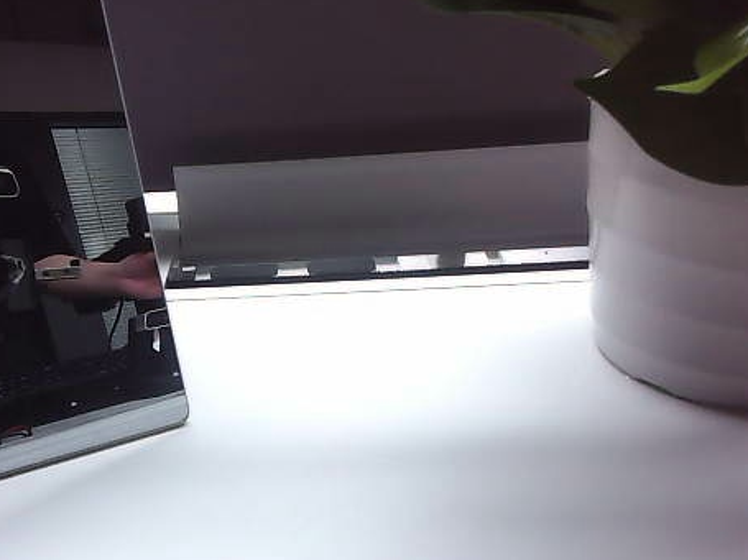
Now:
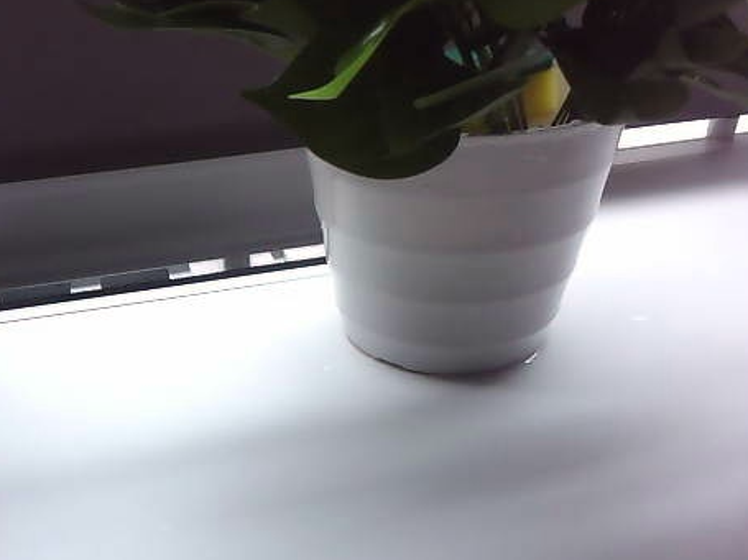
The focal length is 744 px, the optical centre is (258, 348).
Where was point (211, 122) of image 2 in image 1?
[456, 112]
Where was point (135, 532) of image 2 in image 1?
[379, 525]
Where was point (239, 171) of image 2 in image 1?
[478, 165]
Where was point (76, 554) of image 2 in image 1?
[320, 536]
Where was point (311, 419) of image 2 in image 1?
[562, 434]
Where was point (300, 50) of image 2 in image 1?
[638, 37]
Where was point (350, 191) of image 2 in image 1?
[640, 193]
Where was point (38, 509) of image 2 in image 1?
[280, 486]
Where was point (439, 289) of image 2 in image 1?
[733, 311]
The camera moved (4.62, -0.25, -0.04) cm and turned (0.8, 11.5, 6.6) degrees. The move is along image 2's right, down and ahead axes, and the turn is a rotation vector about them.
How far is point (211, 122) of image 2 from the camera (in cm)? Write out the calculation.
In image 1: (456, 112)
Lens distortion: small
Corrected for the turn = (456, 112) rotated by (-0.8, -11.5, -6.6) degrees = (275, 118)
Parallax in x = 275 - 211 = 64 px
Pixels from centre = 275 - 258 = 17 px
Depth = (focal length * move right - pixels from centre * move ahead) / parallax = (744 * 4.62 - 17 * (-0.04)) / 64 = (3437.28 - (-0.68)) / 64 = 3437.96 / 64 = 53.7 cm
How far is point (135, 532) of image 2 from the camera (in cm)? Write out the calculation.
In image 1: (379, 525)
Lens distortion: small
Corrected for the turn = (379, 525) rotated by (-0.8, -11.5, -6.6) degrees = (249, 527)
Parallax in x = 249 - 135 = 114 px
Pixels from centre = 249 - 258 = -9 px
Depth = (focal length * move right - pixels from centre * move ahead) / parallax = (744 * 4.62 - (-9) * (-0.04)) / 114 = (3437.28 - 0.36) / 114 = 3436.92 / 114 = 30.1 cm
